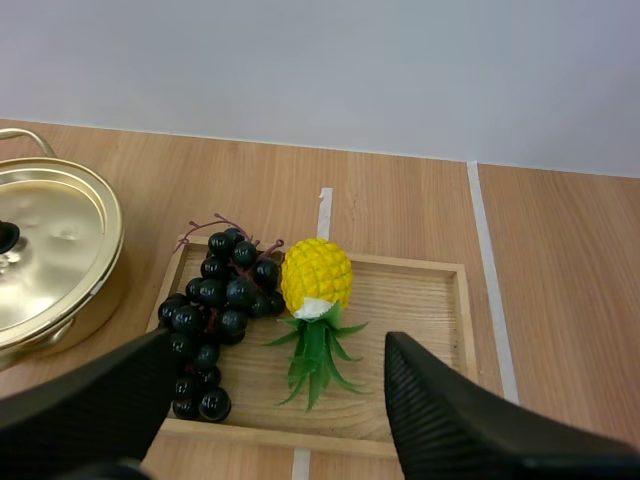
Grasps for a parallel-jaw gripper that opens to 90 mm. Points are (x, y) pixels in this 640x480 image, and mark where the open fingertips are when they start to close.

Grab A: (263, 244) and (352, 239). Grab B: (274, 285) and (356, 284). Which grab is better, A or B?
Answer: B

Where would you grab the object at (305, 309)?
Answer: [[269, 291], [373, 323]]

